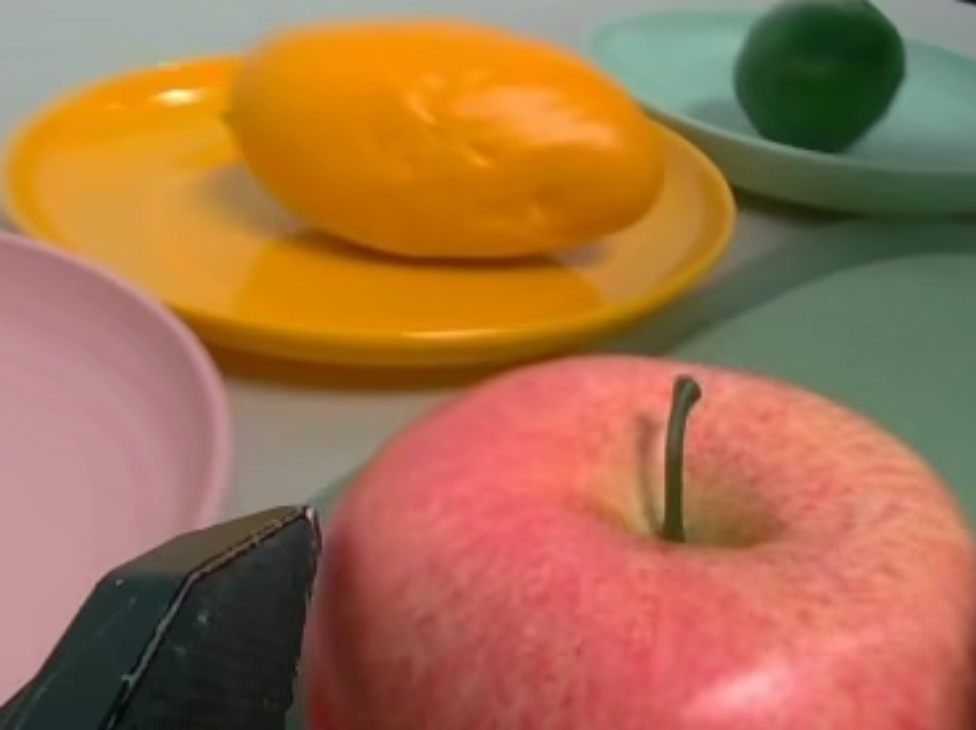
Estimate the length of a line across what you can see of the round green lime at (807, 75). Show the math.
True size ≈ 6.1 cm
Opposite edges: (732, 75), (906, 75)
Size in pixels = 906 − 732 = 174 px
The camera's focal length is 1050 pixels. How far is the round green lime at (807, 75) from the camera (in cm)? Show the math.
Depth = focal length × true size ÷ size in pixels = 1050 × 6.1 ÷ 174 = 36.8 cm
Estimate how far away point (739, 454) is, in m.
0.11
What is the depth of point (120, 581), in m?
0.08
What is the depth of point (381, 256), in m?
0.28
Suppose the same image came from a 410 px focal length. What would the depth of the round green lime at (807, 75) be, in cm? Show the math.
Depth = focal length × true size ÷ size in pixels = 410 × 6.1 ÷ 174 = 14.4 cm
